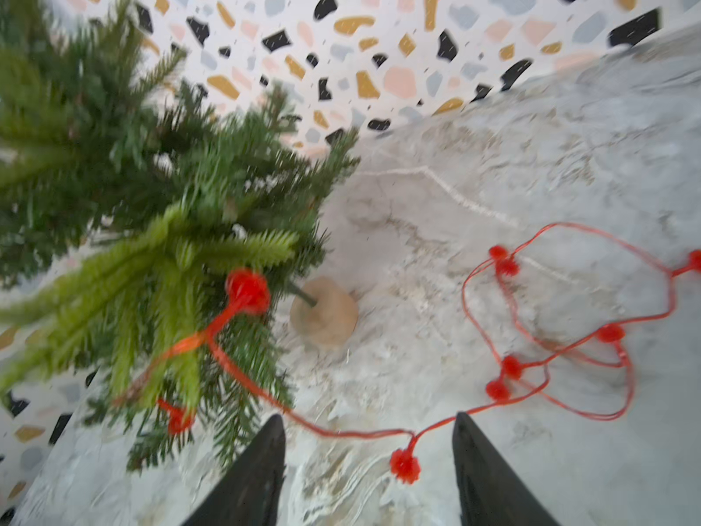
Query: Which is closest to the camera between point (142, 221) and point (207, 89)? Use a full sentence.
Result: Out of point (142, 221) and point (207, 89), closest to the camera is point (142, 221).
Query: How distant is point (341, 477) from point (142, 221)? Use a full sentence.
Result: The distance of point (142, 221) from point (341, 477) is about 0.276 m.
Query: Depth to point (415, 286), please. Use a full sentence.
Result: From the viewpoint of this photo, point (415, 286) is 0.362 m away.
Query: How far back from point (341, 477) is point (614, 109) along the optical axis? Use a full sentence.
Result: Point (614, 109) is farther from the camera than point (341, 477) by 0.045 m.
Query: Let me know the depth of point (574, 298). Use a full sentence.
Result: The distance between the lens and point (574, 298) is 0.266 m.
Query: Please determine how far apart point (614, 109) and point (207, 89) are. Use a full sentence.
Result: The distance of point (614, 109) from point (207, 89) is about 0.699 m.
Query: how far away is point (647, 475) from the camera in this shot
Use a full sentence.
Result: Point (647, 475) is at a depth of 0.191 m.
